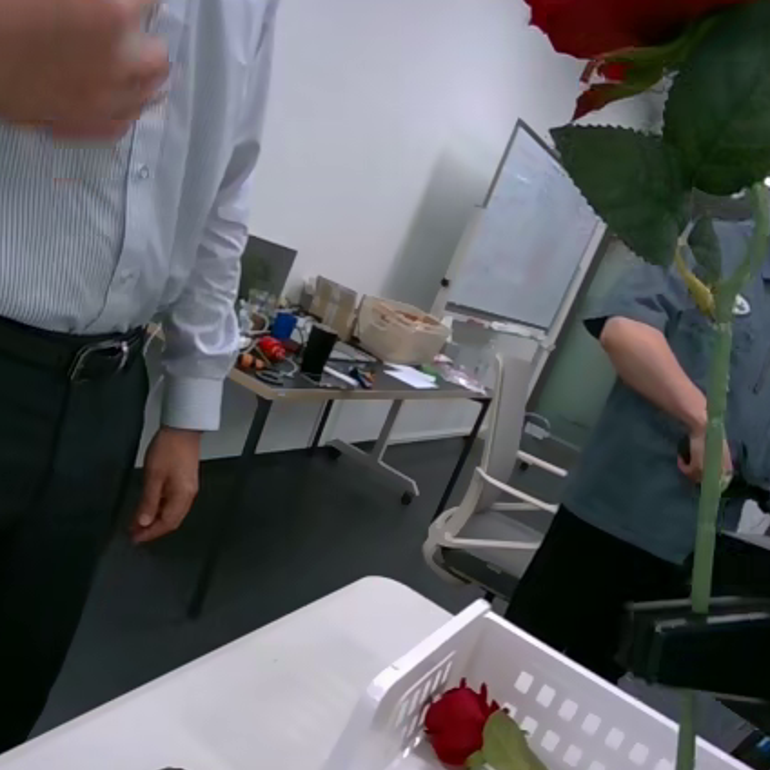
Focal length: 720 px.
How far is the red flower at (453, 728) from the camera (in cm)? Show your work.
Actual size ≈ 6.7 cm
Edges: (434, 748), (485, 697)
Apparent size = √((485 - 434)² + (748 - 697)²) = 72 px
Depth = focal length × actual size / apparent size = 720 × 6.7 / 72 = 67.0 cm
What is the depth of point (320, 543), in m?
2.80
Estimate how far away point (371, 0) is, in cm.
251.8
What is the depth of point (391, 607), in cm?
92.5
